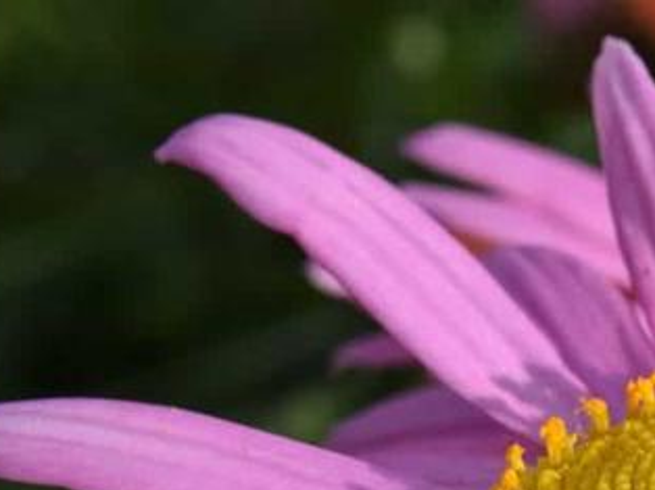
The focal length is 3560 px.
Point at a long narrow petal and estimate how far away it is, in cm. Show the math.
Location: (384, 261)
Endpoints: (201, 119), (572, 407)
Apparent span = sqrt((572 - 201)^2 + (407 - 119)^2) = 470 px
Real span ≈ 1.8 cm
Distance from the camera = focal length * real span / apparent span = 3560 * 1.8 / 470 = 13.6 cm
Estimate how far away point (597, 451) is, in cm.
13.4
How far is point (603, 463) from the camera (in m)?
0.134
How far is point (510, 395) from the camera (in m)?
0.138
